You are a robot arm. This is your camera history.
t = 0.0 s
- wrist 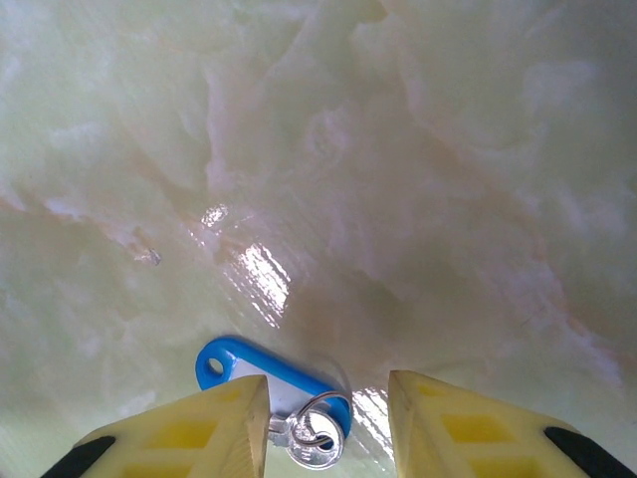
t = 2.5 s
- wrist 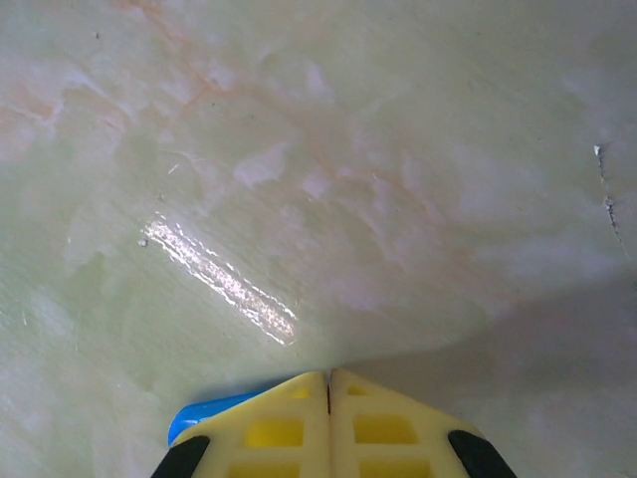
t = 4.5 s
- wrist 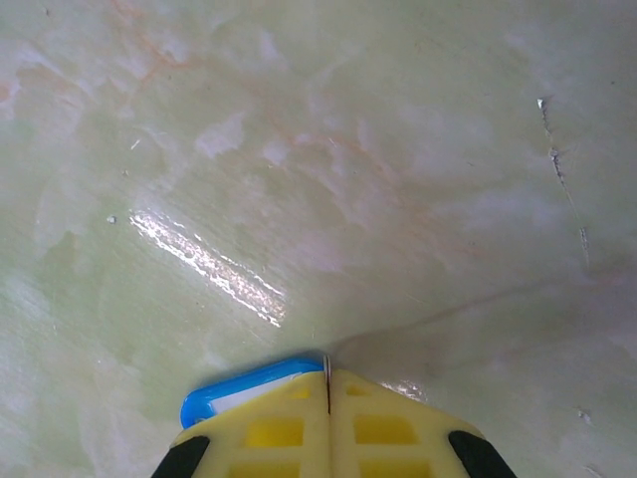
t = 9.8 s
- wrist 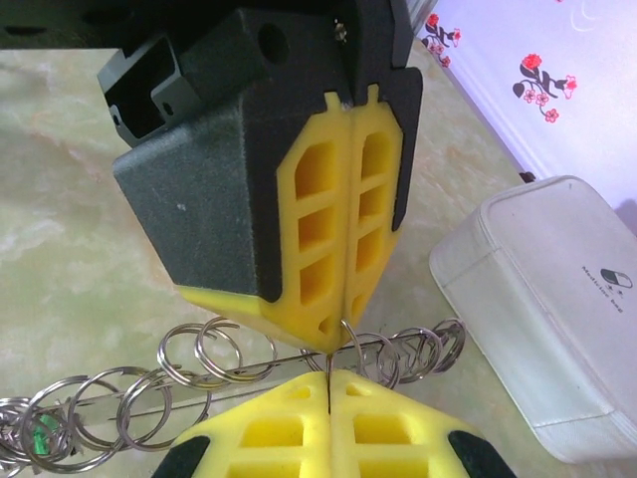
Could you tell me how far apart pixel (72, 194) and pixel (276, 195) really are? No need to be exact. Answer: 34 cm.
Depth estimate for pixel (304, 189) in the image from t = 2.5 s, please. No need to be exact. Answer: 10 cm.
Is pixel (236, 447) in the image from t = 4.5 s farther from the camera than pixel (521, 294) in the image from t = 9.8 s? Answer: Nope.
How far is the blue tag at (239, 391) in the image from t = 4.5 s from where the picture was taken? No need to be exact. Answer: 11 cm.
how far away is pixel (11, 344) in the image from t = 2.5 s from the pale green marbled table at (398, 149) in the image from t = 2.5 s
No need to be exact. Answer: 13 cm.
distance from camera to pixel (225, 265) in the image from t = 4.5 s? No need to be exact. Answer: 10 cm.
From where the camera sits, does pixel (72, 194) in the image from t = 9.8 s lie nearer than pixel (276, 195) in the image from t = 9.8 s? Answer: Nope.
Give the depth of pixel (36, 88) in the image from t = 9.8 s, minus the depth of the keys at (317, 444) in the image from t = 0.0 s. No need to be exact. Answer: 26 cm.
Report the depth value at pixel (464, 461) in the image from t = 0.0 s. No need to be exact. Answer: 6 cm.
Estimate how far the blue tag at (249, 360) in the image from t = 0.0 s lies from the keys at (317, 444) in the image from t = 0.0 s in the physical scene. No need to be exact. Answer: 3 cm.
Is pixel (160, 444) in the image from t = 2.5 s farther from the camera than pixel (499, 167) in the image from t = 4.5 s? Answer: Yep.
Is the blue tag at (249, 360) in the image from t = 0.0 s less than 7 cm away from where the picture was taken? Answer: Nope.
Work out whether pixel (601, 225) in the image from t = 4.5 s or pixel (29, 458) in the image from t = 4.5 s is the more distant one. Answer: Pixel (29, 458) in the image from t = 4.5 s.
